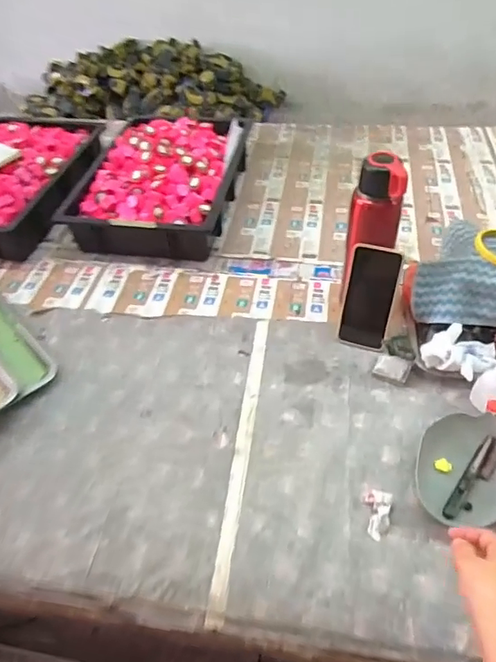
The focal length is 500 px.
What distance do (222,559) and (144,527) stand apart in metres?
0.103

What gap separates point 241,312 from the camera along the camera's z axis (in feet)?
2.835

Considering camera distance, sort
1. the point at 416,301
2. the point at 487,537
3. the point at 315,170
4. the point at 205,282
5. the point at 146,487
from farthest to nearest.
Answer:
the point at 315,170 > the point at 205,282 > the point at 416,301 > the point at 146,487 > the point at 487,537

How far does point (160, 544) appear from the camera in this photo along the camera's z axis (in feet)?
1.949

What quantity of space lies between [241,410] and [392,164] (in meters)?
0.396

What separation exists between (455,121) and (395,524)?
84.87 inches

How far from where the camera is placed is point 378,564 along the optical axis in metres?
0.565

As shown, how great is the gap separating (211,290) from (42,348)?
0.985 ft

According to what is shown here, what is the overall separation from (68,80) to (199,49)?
0.574 metres

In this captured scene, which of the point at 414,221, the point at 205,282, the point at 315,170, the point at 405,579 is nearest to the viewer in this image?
the point at 405,579

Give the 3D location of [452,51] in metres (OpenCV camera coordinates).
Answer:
(0.882, -1.206, 2.151)

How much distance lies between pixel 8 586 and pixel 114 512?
13.5 cm

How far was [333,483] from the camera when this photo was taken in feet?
2.087

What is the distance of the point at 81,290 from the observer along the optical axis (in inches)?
36.53

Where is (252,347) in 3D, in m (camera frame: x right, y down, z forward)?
(0.007, 0.026, 0.807)

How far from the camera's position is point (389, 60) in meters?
2.311

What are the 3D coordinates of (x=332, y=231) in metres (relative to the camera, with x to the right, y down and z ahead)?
(0.171, -0.202, 1.009)

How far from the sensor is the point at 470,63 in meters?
2.135

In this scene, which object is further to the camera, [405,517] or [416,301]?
[416,301]

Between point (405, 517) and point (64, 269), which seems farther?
point (64, 269)

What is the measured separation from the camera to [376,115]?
2309 millimetres

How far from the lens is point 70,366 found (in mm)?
782

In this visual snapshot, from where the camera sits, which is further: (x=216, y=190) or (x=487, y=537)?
(x=216, y=190)
